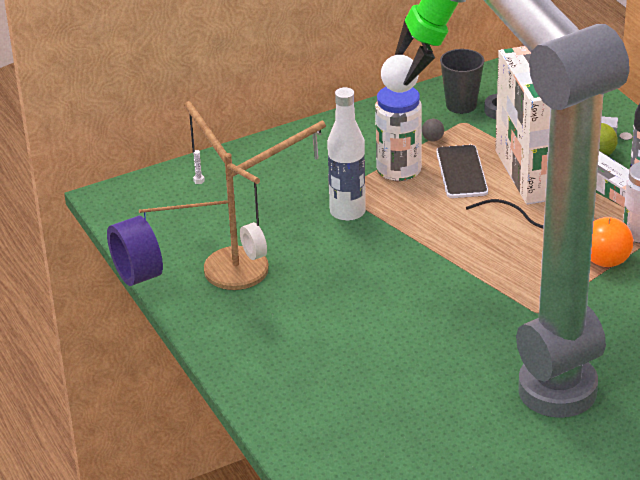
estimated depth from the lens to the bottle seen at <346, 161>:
2.96 m
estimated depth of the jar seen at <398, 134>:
3.05 m
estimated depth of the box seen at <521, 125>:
3.00 m
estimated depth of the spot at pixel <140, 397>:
3.65 m
